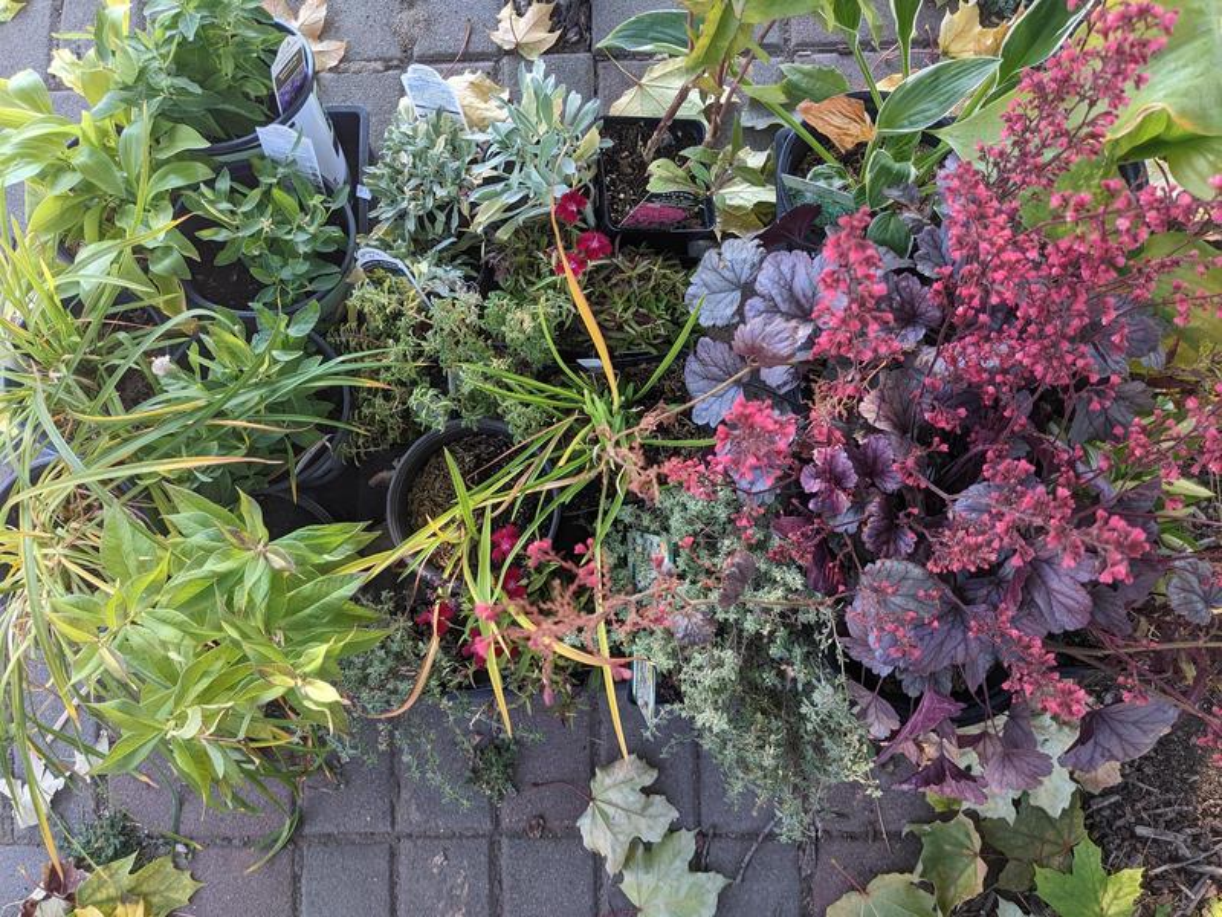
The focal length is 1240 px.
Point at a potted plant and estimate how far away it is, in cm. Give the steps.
Location: (269, 240)
Edge pixels: (184, 228), (355, 252)
Apparent size = sqrt((355 - 184)^2 + (252 - 228)^2) = 173 px
Actual size: about 15.5 cm
Depth = focal length * actual size / apparent size = 1240 * 15.5 / 173 = 111.1 cm
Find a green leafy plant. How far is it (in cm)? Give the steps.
Location: (217, 644)
Edge pixels: (77, 677), (367, 610)
Apparent size = sqrt((367 - 77)^2 + (677 - 610)^2) = 298 px
Actual size: about 22.4 cm
Depth = focal length * actual size / apparent size = 1240 * 22.4 / 298 = 93.2 cm
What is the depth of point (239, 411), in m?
1.024
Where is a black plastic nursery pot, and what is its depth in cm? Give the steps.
Location: (243, 307)
Edge pixels: (194, 266), (352, 265)
Apparent size = sqrt((352 - 194)^2 + (266 - 265)^2) = 158 px
Actual size: about 14.8 cm
Depth = focal length * actual size / apparent size = 1240 * 14.8 / 158 = 116.2 cm
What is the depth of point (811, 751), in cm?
98.8
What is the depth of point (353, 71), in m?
1.387
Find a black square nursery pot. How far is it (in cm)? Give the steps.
Location: (654, 236)
Edge pixels: (633, 118), (672, 254)
Apparent size = sqrt((672 - 633)^2 + (254 - 118)^2) = 141 px
Actual size: about 13.4 cm
Depth = focal length * actual size / apparent size = 1240 * 13.4 / 141 = 117.8 cm
